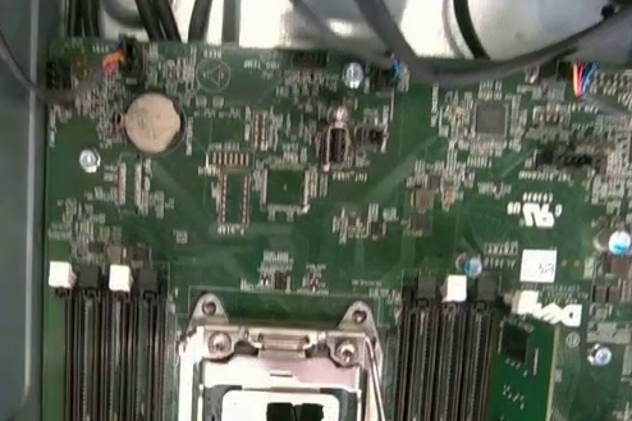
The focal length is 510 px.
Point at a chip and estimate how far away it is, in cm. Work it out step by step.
Location: (490, 114)
Edge pixels: (475, 119), (507, 119)
Span in pixels = 507 - 475 = 32 px
Actual span ≈ 1.2 cm
Depth = focal length × actual span / span in pixels = 510 × 1.2 / 32 = 19.1 cm
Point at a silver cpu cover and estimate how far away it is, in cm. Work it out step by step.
Location: (239, 366)
Edge pixels: (179, 383), (379, 378)
Span in pixels = √((379 - 179)² + (383 - 378)²) = 200 px
Actual span ≈ 7.4 cm
Depth = focal length × actual span / span in pixels = 510 × 7.4 / 200 = 18.9 cm
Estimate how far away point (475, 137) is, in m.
0.186
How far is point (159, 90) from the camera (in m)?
0.184
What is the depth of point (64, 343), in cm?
18.8
